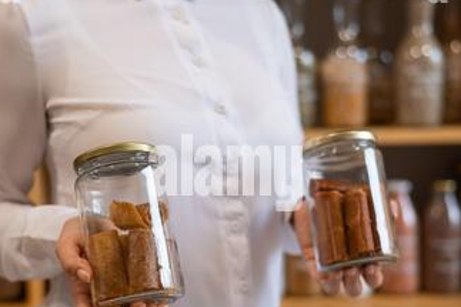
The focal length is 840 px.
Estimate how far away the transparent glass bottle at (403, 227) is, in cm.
126.8
